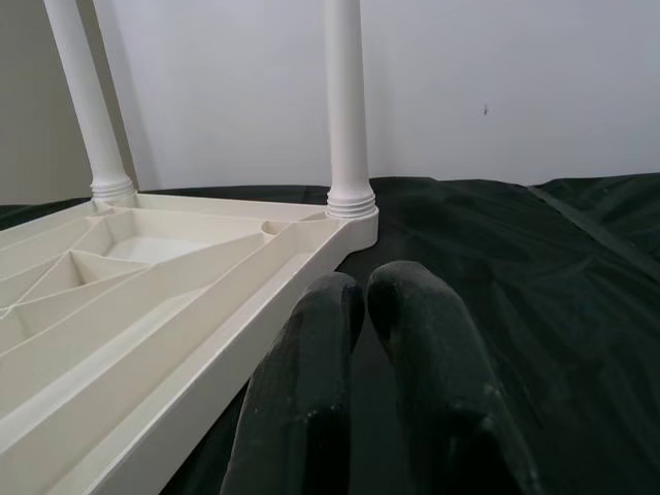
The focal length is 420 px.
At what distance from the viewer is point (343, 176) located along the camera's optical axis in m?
0.362

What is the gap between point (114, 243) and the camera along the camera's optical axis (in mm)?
447

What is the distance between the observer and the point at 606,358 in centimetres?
23.4

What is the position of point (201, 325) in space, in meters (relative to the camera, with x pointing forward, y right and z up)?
(0.264, -0.080, -0.053)

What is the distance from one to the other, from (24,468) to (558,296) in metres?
0.312

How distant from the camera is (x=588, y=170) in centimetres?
48.3

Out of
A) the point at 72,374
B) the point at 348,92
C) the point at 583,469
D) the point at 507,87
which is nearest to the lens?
the point at 583,469

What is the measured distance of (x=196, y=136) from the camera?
22.53 inches

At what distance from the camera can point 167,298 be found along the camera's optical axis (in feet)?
1.038

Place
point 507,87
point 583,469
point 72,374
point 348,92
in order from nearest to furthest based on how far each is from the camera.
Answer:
point 583,469, point 72,374, point 348,92, point 507,87

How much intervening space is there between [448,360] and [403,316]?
0.016 m

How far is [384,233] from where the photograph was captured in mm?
412

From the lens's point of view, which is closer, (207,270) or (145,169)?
(207,270)

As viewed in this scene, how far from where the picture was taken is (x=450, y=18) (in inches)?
18.25

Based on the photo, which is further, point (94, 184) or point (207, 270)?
point (94, 184)

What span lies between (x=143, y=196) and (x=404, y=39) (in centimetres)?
35.5

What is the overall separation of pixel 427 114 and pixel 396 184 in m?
0.090

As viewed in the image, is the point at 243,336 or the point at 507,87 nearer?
the point at 243,336

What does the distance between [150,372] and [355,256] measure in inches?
7.77

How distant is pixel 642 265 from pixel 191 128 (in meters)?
0.526

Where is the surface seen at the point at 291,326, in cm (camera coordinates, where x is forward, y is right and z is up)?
(7.3, -0.7, -1.5)

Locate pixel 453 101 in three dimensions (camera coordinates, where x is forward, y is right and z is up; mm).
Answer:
(492, 147, 165)

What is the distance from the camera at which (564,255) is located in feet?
1.137
